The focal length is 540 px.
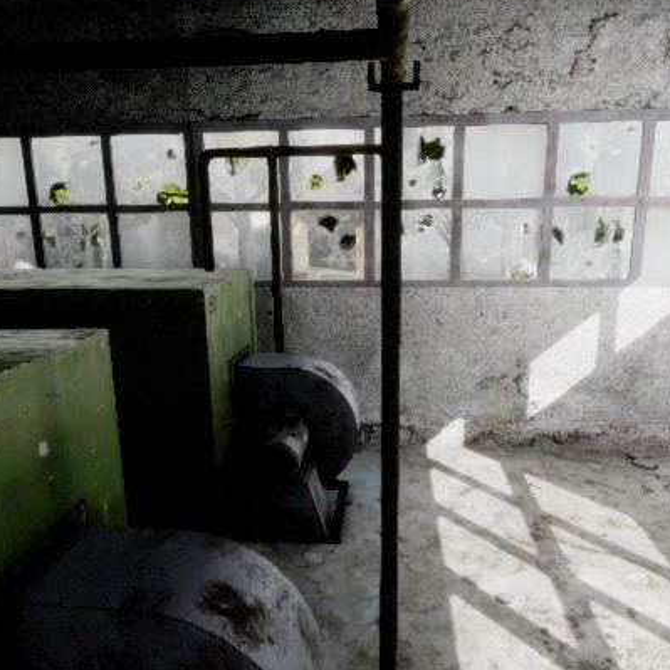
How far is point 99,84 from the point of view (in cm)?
803

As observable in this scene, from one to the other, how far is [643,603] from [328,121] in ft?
23.1

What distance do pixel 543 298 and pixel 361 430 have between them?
353 cm

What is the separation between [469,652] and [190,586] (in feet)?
10.2

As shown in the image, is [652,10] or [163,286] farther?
[652,10]

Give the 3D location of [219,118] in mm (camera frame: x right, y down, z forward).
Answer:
(-1726, -3242, 7961)

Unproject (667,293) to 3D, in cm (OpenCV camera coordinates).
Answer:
(491, -63, 788)

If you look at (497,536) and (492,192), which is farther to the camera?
(492,192)

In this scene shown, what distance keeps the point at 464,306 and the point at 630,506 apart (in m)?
3.46

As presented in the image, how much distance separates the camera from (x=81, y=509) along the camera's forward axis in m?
3.31

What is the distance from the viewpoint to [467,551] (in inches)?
239

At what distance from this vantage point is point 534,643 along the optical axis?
4788 mm

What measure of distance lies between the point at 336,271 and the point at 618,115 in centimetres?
2446

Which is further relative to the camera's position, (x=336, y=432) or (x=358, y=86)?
(x=358, y=86)

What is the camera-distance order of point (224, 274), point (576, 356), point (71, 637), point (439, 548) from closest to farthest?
point (71, 637) → point (439, 548) → point (224, 274) → point (576, 356)

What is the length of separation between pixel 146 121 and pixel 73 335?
574 cm

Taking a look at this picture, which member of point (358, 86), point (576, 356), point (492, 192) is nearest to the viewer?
point (358, 86)

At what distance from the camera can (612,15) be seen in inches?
281

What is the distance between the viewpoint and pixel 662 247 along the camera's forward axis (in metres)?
47.2

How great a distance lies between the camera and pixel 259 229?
30988 millimetres

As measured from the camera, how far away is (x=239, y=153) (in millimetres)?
6727

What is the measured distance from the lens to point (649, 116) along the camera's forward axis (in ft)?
24.3

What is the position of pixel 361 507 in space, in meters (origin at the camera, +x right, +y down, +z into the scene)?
(0.35, 2.23, 7.00)
